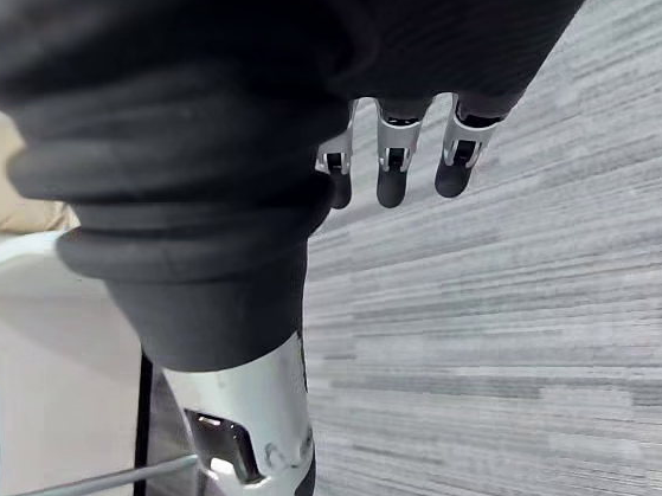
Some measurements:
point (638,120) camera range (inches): 19.3
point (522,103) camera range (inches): 23.9
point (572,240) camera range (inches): 20.4
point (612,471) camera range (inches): 17.0
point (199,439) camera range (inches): 3.0
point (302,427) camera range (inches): 3.1
